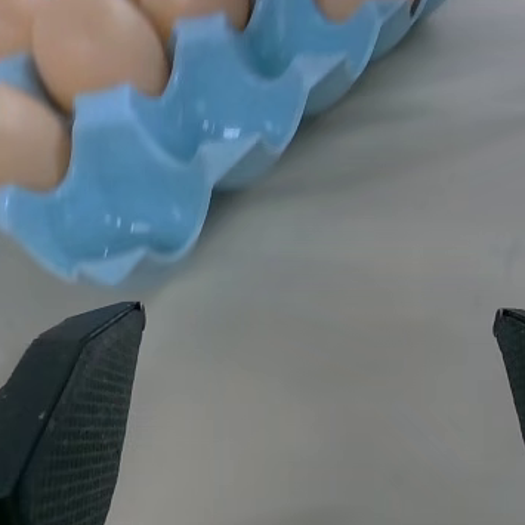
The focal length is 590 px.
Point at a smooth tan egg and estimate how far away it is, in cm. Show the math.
Location: (96, 42)
Edges: (33, 51), (154, 30)
Apparent span = √((154 − 33)² + (51 − 30)²) = 123 px
Actual span ≈ 3.9 cm
Distance from the camera = focal length × actual span ÷ apparent span = 590 × 3.9 ÷ 123 = 18.7 cm
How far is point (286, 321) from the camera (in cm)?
14.6
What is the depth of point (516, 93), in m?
0.205
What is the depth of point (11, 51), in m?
0.197
